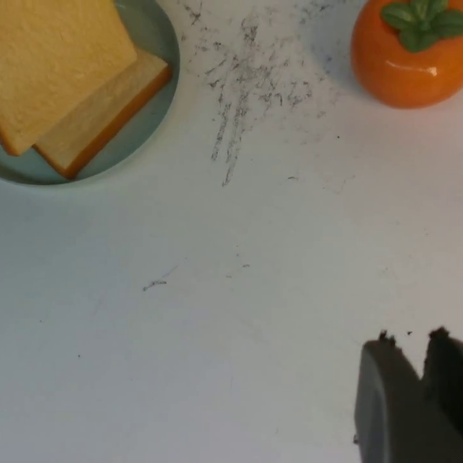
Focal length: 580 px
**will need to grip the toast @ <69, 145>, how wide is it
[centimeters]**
About 3.2 centimetres.

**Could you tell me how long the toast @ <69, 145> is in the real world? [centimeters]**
About 11.2 centimetres.

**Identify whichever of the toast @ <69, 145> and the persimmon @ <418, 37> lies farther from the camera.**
The toast.

